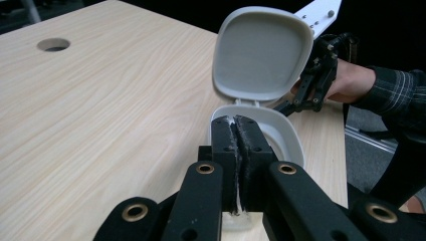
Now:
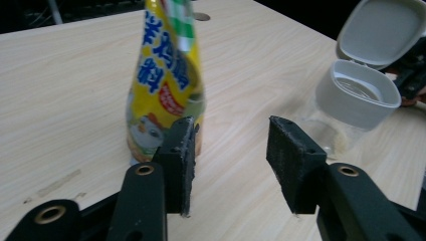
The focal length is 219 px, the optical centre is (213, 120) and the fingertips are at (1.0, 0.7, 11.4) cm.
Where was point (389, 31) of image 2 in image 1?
[271, 57]
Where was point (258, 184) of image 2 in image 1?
out of view
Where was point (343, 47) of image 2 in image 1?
[221, 84]
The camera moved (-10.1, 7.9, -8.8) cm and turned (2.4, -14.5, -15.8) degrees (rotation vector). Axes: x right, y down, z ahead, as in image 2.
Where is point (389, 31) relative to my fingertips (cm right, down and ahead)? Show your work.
Same point in image 1: (271, 57)
Lens distortion: small
Without the rotation = (271, 57) rotated by (-2.4, 14.5, 15.8) degrees = (351, 88)
Disparity in y = 88 − 31 = 57 px
Pixels from centre = 88 − 120 = -32 px
Depth = (focal length × move down − pixels from centre × move ahead) / disparity = (219 × 7.9 − (-32) × (-8.8)) / 57 = (1730.1 − 281.6) / 57 = 1448.5 / 57 = 25.4 cm
Right of the camera ≈ 20.7 cm
Down from the camera ≈ -10.4 cm
From the fingertips = (right, down, depth) − fingertips = (20.7, -10.4, 25.4) − (1.0, 0.7, 11.4) = (19.7, -11.1, 14.0) cm
Between the fingers? no
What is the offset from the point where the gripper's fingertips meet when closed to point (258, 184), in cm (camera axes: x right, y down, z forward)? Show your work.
Same point in image 1: out of view, so can't triangulate
Estimated depth ≈ 25.1 cm
Right of the camera ≈ 5.3 cm
Down from the camera ≈ 7.4 cm
From the fingertips = (right, down, depth) − fingertips = (5.3, 7.4, 25.1) − (1.0, 0.7, 11.4) = (4.3, 6.7, 13.7) cm
Between the fingers? no
